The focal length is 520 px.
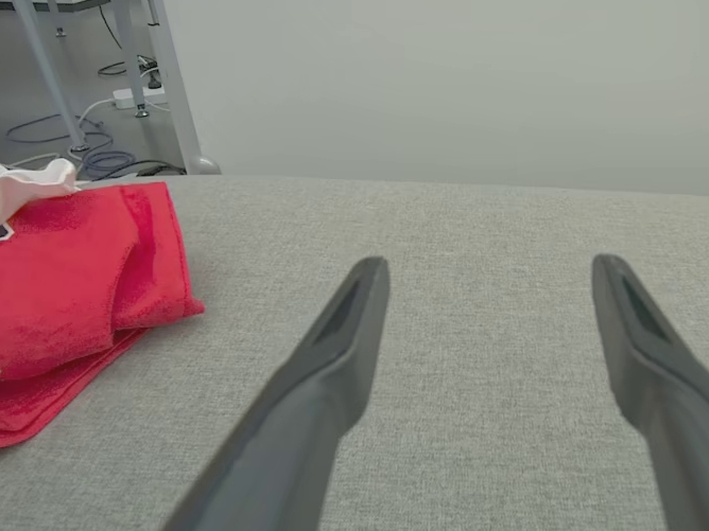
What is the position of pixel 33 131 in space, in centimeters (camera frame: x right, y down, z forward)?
(-86.4, -37.0, 158.8)

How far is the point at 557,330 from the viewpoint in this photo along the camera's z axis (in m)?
0.280

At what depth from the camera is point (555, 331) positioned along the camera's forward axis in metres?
0.279

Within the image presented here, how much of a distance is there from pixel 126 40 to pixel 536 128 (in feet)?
4.321

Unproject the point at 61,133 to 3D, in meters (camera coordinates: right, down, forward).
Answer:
(-0.781, -0.363, 1.563)

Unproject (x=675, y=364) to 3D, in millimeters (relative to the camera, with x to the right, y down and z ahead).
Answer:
(46, 15, 68)

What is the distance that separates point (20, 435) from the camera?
26.8 cm

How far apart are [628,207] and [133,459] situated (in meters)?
0.378

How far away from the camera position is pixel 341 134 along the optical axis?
71.0cm

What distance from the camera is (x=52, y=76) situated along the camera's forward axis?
1.372m

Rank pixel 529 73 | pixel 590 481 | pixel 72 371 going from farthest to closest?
pixel 529 73 → pixel 72 371 → pixel 590 481

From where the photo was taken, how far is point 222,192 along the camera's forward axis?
1.523 ft

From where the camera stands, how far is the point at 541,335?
278 millimetres

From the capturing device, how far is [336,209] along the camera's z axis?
42.1cm

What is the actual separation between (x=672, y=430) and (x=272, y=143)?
73.0 cm

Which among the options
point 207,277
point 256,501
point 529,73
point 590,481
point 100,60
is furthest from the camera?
point 100,60

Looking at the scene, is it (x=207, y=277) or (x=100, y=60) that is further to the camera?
(x=100, y=60)

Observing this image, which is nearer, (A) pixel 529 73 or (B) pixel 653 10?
(B) pixel 653 10

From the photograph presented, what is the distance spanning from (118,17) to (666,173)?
1.455 metres

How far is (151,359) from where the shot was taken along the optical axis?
0.300 metres

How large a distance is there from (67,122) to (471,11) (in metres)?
1.202

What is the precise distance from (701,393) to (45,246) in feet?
0.988

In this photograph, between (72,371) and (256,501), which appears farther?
(72,371)
